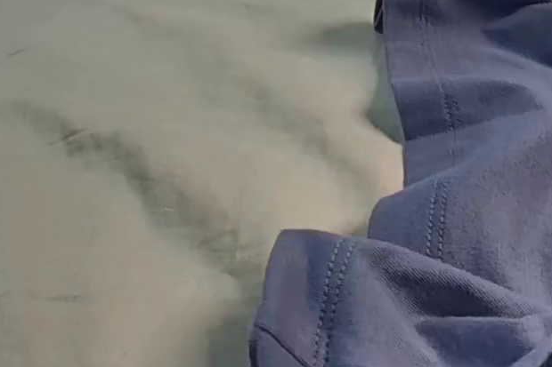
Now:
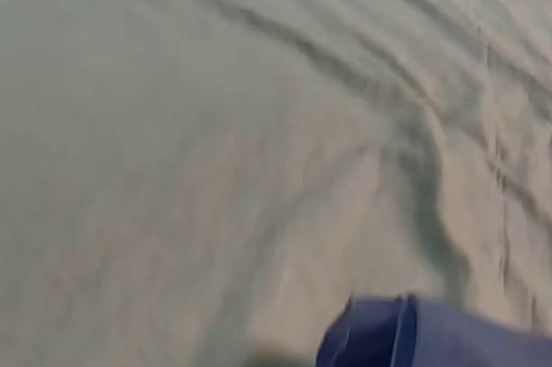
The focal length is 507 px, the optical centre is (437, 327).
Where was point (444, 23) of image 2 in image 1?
hidden
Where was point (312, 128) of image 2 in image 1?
out of view
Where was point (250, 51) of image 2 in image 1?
[18, 250]
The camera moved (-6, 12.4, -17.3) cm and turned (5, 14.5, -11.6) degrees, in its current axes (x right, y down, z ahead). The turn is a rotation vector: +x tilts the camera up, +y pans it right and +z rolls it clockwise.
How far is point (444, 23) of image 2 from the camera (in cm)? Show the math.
Same point in image 1: hidden, so can't triangulate
Estimated depth ≈ 41.0 cm
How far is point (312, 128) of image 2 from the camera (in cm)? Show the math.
Same point in image 1: out of view, so can't triangulate
Estimated depth ≈ 25.0 cm
